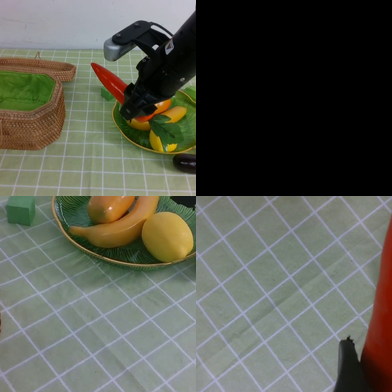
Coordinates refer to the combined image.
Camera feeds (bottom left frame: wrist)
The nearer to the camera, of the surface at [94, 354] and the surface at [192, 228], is the surface at [94, 354].
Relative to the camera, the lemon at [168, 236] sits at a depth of 54.1 cm.
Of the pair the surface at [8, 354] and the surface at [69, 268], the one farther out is the surface at [69, 268].
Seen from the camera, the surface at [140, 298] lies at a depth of 56.3 cm.
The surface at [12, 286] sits 55.1 cm from the camera.
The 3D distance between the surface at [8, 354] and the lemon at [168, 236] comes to 25.8 cm.
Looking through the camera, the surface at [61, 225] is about 59.0 cm away.
